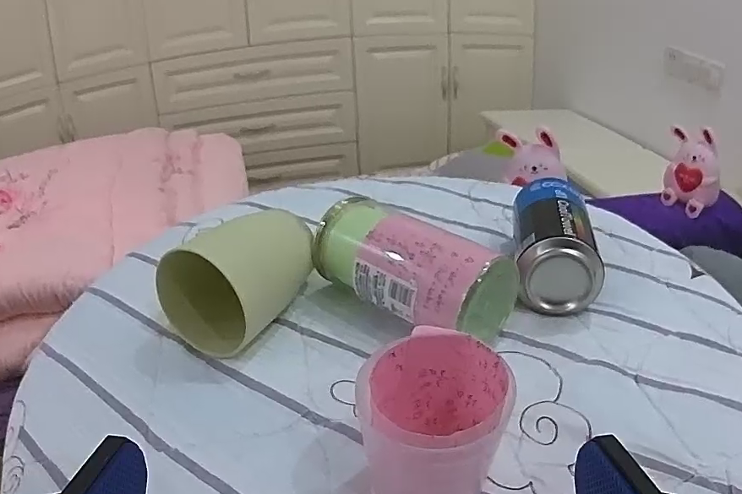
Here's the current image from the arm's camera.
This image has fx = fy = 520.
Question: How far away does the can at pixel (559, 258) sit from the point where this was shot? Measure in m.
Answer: That's 0.325 meters.

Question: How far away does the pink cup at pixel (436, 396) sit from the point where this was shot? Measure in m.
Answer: That's 0.234 meters.

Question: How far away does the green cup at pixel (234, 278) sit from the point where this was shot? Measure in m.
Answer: That's 0.301 meters.

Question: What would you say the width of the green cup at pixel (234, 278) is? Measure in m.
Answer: Probably around 0.074 meters.

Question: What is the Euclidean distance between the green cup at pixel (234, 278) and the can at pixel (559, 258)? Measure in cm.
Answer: roughly 20.7 centimeters

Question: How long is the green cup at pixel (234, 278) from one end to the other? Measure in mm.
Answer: I'd put the green cup at pixel (234, 278) at 116 millimeters.

